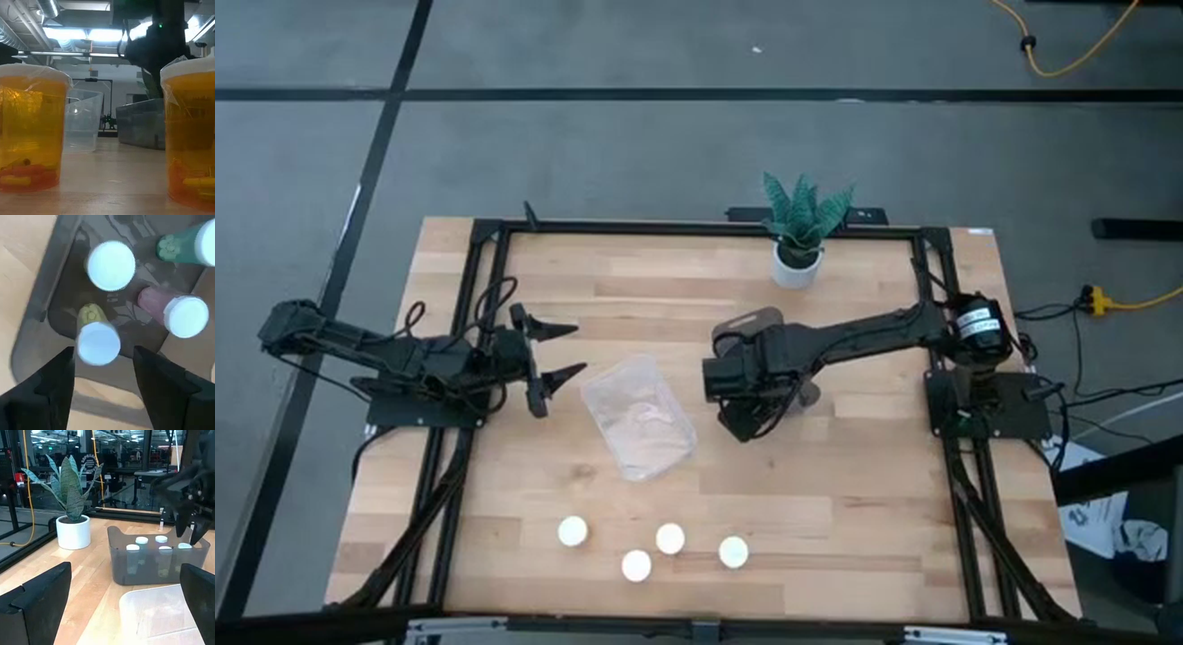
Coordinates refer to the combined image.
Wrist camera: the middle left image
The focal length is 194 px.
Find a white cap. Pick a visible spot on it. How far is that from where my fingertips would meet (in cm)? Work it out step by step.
Where the fingertips would meet: pixel (107, 355), depth ≈ 10.9 cm
White cap: pixel (98, 342), depth ≈ 10.9 cm
Ahead = object depth − fingertip depth = 10.9 − 10.9 = 0.0 cm
Right of the fingertips ≈ -0.5 cm
Down from the fingertips ≈ -0.7 cm
Total distance = √(ahead² + right² + down²) = √(0.0² + (-0.5)² + (-0.7)²) = 0.9 cm
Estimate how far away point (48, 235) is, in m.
0.159
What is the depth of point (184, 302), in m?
0.121
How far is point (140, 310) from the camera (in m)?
0.188
